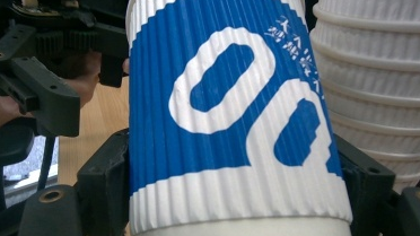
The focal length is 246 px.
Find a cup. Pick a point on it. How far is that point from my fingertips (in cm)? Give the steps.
Where the fingertips would meet: at (219, 143), depth ≈ 11.2 cm
Cup: at (233, 133), depth ≈ 5.8 cm
Ahead = object depth - fingertip depth = 5.8 - 11.2 = -5.4 cm
Right of the fingertips ≈ -0.1 cm
Down from the fingertips ≈ -0.5 cm
Total distance = √(ahead² + right² + down²) = √((-5.4)² + (-0.1)² + (-0.5)²) = 5.4 cm
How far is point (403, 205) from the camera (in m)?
0.061
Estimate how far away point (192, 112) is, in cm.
6.0
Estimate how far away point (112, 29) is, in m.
0.180
